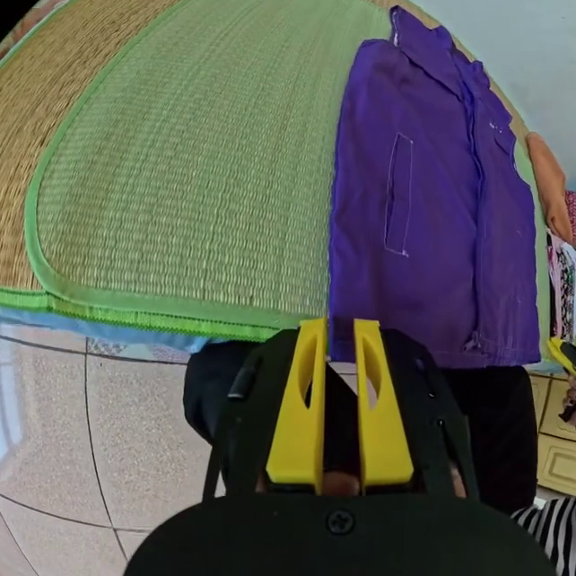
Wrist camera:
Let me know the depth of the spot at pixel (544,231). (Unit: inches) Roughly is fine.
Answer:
Somewhere near 27 inches.
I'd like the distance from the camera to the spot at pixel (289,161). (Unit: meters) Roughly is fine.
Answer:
0.28 meters.
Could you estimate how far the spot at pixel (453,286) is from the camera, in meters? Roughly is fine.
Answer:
The spot at pixel (453,286) sits about 0.36 meters away.
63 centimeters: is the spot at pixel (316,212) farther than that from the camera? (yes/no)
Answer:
No.
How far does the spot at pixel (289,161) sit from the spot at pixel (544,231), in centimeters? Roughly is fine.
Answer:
111 centimeters
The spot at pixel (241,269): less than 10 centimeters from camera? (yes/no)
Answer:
No.
